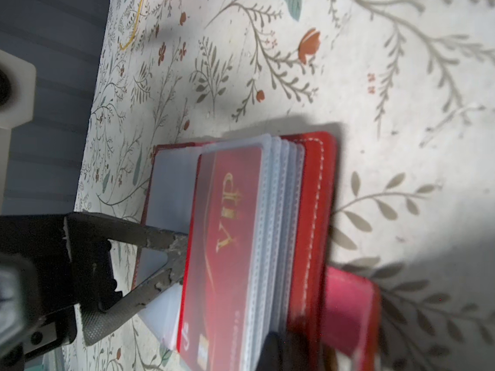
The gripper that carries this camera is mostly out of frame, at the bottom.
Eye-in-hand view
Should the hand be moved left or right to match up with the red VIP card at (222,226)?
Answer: Left
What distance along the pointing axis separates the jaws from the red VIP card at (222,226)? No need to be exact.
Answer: About 1 inch
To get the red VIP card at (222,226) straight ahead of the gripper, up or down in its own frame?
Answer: Up
